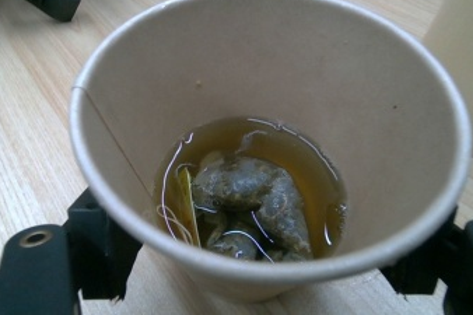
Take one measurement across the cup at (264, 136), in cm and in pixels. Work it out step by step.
Actual size ~ 7.5 cm
Opposite edges: (89, 185), (452, 84)
Apparent size = sqrt((452 - 89)**2 + (185 - 84)**2) = 377 px
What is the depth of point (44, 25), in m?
0.216
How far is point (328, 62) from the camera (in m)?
0.091
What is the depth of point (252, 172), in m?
0.100
